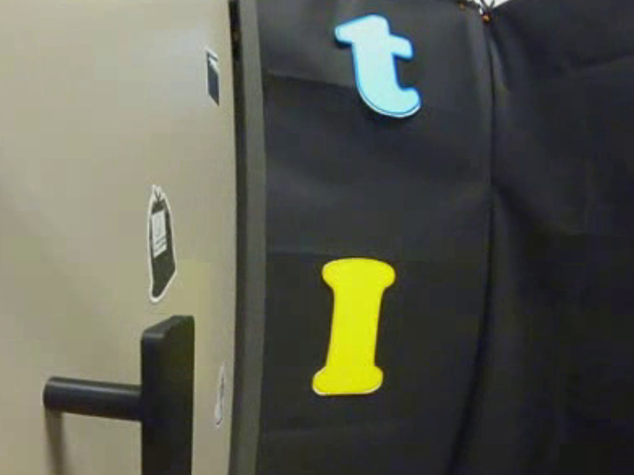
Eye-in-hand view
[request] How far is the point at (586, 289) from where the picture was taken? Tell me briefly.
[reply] About 919 millimeters.
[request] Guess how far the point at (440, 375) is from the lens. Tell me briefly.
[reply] About 1029 millimeters.
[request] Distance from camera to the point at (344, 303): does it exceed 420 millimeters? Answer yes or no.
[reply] Yes.
